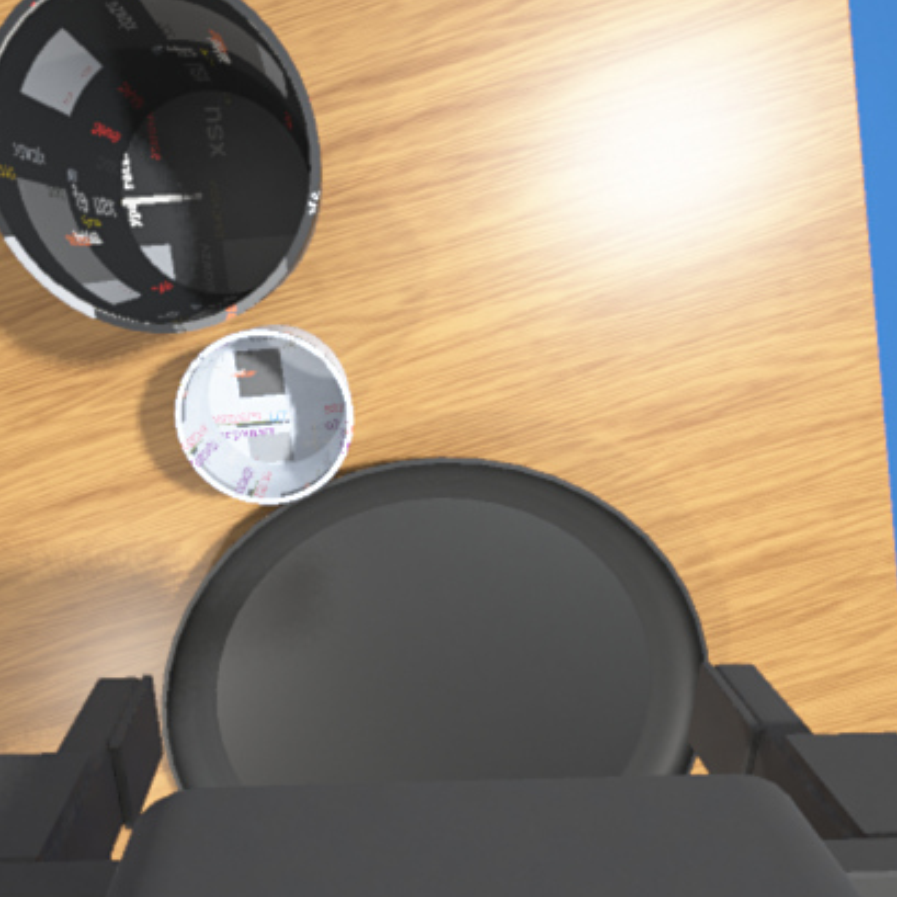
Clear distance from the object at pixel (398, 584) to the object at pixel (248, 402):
0.8 cm
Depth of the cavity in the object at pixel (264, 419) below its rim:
4.5 cm
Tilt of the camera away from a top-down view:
16 degrees
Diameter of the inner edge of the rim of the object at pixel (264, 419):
5.9 cm
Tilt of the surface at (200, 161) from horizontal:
0 degrees
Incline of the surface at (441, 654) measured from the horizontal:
0 degrees
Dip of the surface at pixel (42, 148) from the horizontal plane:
88 degrees
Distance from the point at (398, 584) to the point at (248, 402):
10.5 cm
